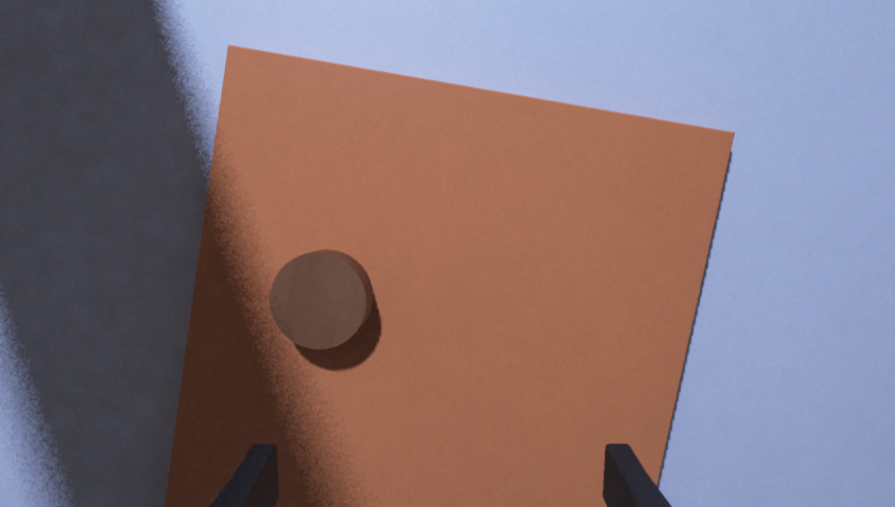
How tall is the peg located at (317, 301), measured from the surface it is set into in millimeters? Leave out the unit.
12

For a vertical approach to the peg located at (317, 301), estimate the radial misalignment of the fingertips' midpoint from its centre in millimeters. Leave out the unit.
52

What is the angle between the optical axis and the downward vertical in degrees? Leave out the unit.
6

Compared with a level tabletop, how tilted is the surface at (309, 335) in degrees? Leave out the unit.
0

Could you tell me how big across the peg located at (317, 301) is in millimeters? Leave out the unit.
30

